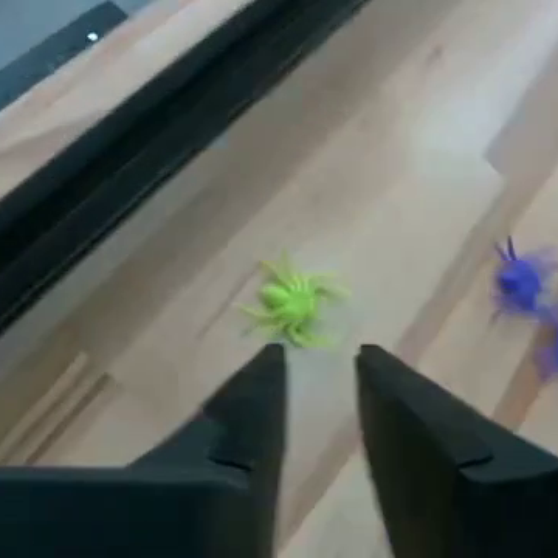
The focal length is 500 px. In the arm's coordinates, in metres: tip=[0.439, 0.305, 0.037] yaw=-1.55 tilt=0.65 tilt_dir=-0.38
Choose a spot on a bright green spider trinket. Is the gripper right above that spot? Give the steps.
Bright green spider trinket: at (293, 303)
Where the gripper would land: (276, 380)
Error right in the picture ~ 0.005 m
Error up in the picture ~ 0.024 m
Picture right, in the arm's axes = (cos(yaw), sin(yaw)) = (cos(-1.55), sin(-1.55)) = (0.021, -1.000)
Picture up, in the arm's axes = (-sin(yaw), cos(yaw)) = (1.000, 0.021)
Move = error right * picture right + error up * picture up = 0.005 * (0.021, -1.000) + 0.024 * (1.000, 0.021) = (0.024, -0.004) m
Target = tip + move = (0.439, 0.305) + (0.024, -0.004) = (0.463, 0.301) m
Length of the move = sqrt(0.024**2 + (-0.004)**2) = 0.024 m
Lined up (within 0.02 m)? 0.024 >= 0.02, so no
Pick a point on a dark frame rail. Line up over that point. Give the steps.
Dark frame rail: at (93, 203)
Where the gripper would land: (276, 380)
Error right in the picture ~ -0.053 m
Error up in the picture ~ 0.044 m
Picture right, in the arm's axes = (cos(yaw), sin(yaw)) = (cos(-1.55), sin(-1.55)) = (0.021, -1.000)
Picture up, in the arm's axes = (-sin(yaw), cos(yaw)) = (1.000, 0.021)
Move = error right * picture right + error up * picture up = -0.053 * (0.021, -1.000) + 0.044 * (1.000, 0.021) = (0.043, 0.054) m
Target = tip + move = (0.439, 0.305) + (0.043, 0.054) = (0.482, 0.359) m
Length of the move = sqrt(0.043**2 + 0.054**2) = 0.069 m
Lined up before moving (within 0.02 m)? 0.069 >= 0.02, so no
